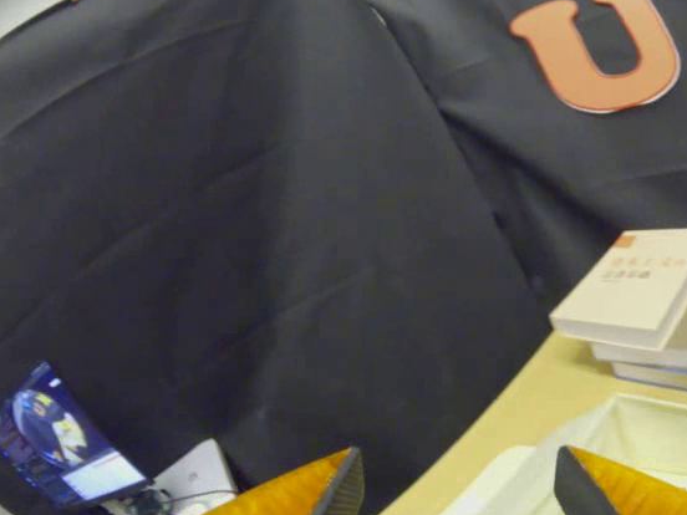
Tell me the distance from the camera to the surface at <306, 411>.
Approximately 33.8 inches.
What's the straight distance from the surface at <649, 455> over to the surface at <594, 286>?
Approximately 13.0 inches.
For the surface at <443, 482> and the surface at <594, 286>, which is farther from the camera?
The surface at <594, 286>.
